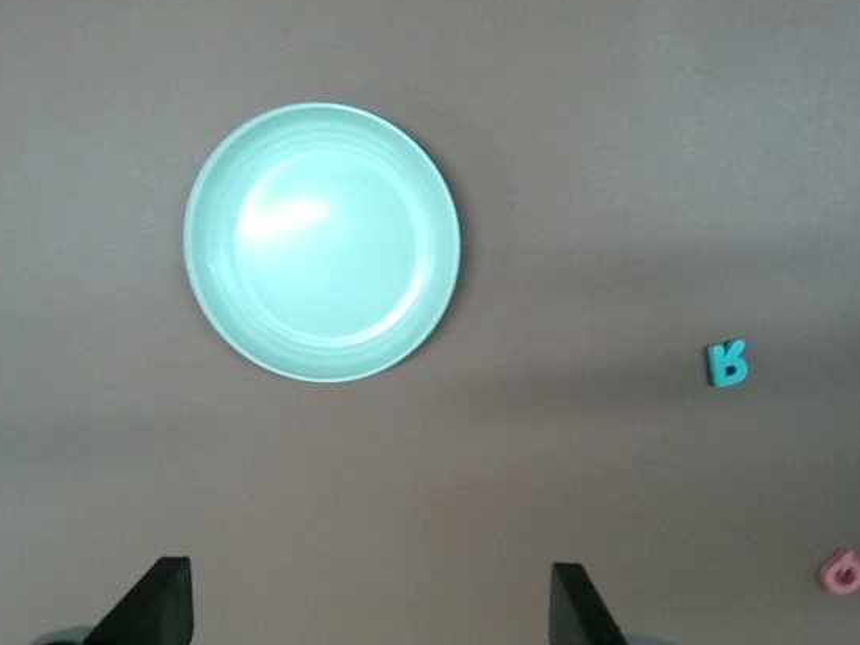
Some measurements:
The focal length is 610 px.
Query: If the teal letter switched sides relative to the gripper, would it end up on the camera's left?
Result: yes
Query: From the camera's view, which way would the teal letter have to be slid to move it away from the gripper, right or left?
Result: right
